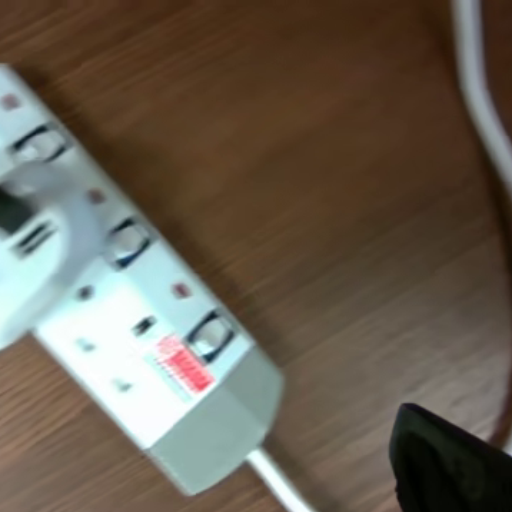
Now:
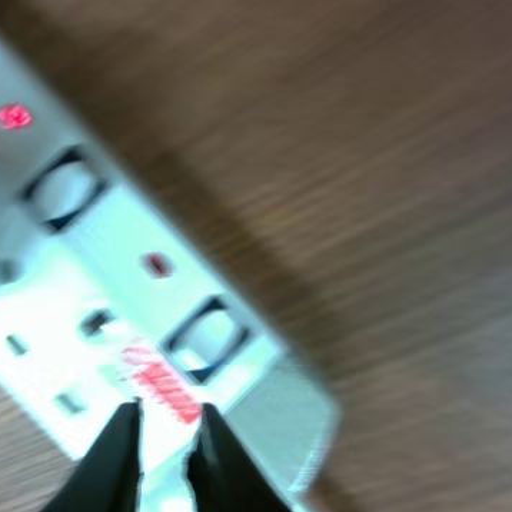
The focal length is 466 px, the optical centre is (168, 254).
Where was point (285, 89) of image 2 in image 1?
[247, 191]
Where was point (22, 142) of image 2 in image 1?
[101, 212]
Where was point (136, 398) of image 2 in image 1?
[167, 375]
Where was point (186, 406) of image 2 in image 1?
[198, 379]
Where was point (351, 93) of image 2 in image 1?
[282, 196]
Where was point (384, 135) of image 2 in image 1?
[300, 219]
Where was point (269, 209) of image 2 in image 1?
[238, 260]
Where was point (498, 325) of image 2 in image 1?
[364, 328]
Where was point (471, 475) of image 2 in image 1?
[357, 423]
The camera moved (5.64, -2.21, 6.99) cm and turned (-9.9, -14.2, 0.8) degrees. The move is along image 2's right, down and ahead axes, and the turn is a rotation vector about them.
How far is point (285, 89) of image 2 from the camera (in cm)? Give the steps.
Match in image 1: (247, 191)
Lens distortion: small
Corrected for the turn = (247, 191) rotated by (9.9, 14.2, -0.8) degrees = (379, 95)
Disparity in x = 379 - 285 = 94 px
Pixels from centre = 379 - 168 = 211 px
Depth = (focal length · move right - pixels from centre · move ahead) / disparity = (466 · 5.64 - 211 · 6.99) / 94 = (2628.24 - 1474.89) / 94 = 1153.35 / 94 = 12.3 cm
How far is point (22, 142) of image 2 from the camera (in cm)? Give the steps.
Match in image 1: (101, 212)
Lens distortion: small
Corrected for the turn = (101, 212) rotated by (9.9, 14.2, -0.8) degrees = (216, 129)
Disparity in x = 216 - 22 = 194 px
Pixels from centre = 216 - 168 = 48 px
Depth = (focal length · move right - pixels from centre · move ahead) / disparity = (466 · 5.64 - 48 · 6.99) / 194 = (2628.24 - 335.52) / 194 = 2292.72 / 194 = 11.8 cm
